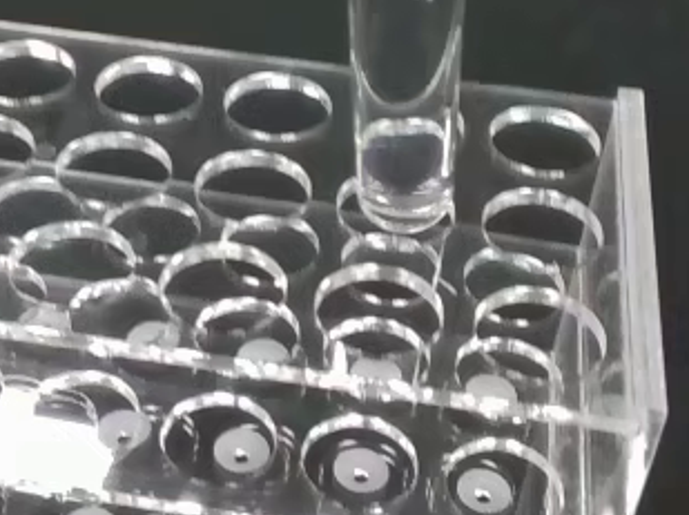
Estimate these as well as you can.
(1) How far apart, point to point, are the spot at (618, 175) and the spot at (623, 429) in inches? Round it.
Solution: My estimate is 2 inches.
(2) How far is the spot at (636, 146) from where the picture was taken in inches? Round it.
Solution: 9 inches from the camera.
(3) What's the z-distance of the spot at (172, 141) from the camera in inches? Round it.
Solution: It's about 10 inches away.
